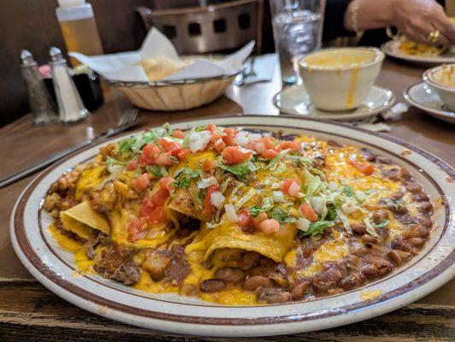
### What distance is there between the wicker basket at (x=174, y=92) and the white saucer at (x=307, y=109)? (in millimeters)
Approximately 169mm.

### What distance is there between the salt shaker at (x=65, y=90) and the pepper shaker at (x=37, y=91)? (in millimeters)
Approximately 38mm.

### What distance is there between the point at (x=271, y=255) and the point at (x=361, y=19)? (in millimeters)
Approximately 653mm.

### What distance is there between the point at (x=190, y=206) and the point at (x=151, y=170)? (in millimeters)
Approximately 58mm.

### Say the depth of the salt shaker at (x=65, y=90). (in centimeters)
Approximately 83.3cm.

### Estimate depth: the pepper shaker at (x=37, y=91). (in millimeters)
Approximately 836mm.

